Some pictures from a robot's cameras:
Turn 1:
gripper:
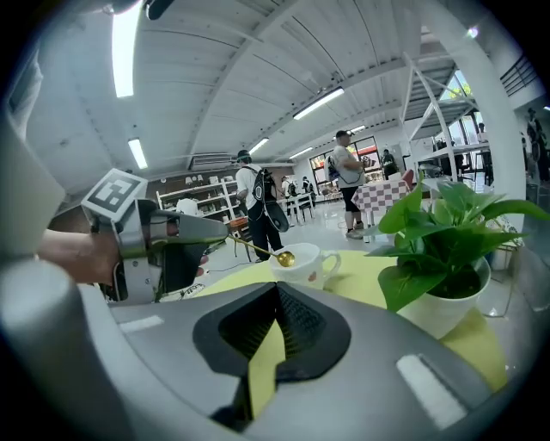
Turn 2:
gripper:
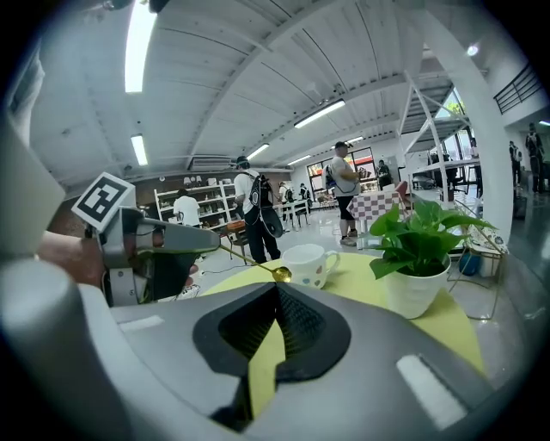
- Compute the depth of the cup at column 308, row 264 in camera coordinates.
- It's about 0.24 meters away.
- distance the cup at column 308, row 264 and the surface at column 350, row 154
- It's about 5.52 meters.
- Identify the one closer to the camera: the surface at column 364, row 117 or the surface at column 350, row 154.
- Pretty sure it's the surface at column 364, row 117.
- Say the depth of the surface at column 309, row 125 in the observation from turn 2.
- About 3.07 meters.
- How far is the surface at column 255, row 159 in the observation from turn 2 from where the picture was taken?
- Depth: 4.53 meters.
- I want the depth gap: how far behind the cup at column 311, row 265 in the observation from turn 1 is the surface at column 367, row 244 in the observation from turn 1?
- 1.37 meters.
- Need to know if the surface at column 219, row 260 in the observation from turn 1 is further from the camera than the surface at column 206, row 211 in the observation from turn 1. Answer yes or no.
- No.
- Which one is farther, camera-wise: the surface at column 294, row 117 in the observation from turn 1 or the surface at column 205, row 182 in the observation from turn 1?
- Probably the surface at column 205, row 182 in the observation from turn 1.
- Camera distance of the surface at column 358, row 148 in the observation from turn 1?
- I'd estimate 3.99 meters.
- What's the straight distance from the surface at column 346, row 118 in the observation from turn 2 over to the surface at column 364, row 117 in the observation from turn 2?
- About 0.57 meters, straight-line.
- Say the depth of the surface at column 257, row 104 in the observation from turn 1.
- 2.02 meters, roughly.
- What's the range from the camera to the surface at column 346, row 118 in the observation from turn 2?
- Estimated at 2.73 meters.
